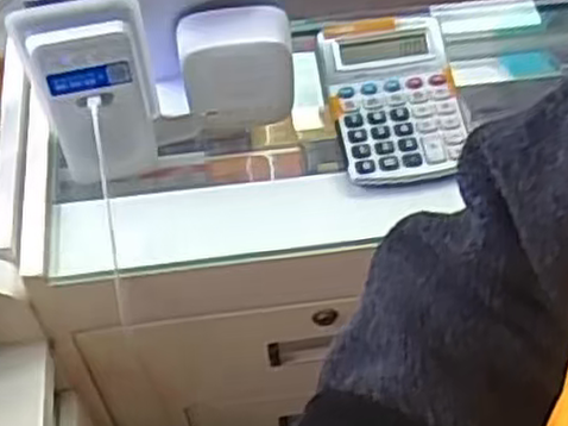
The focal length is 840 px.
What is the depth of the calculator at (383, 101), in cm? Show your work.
Endpoints: (371, 19), (412, 183)
Physical size ≈ 14.2 cm
Apparent size = √((412 − 371)² + (183 − 19)²) = 169 px
Distance = focal length × physical size ÷ apparent size = 840 × 14.2 ÷ 169 = 70.6 cm
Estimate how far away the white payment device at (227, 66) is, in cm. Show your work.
Endpoints: (235, 7), (235, 128)
Physical size ≈ 9.8 cm
Apparent size = 128 − 7 = 121 px
Distance = focal length × physical size ÷ apparent size = 840 × 9.8 ÷ 121 = 68.0 cm
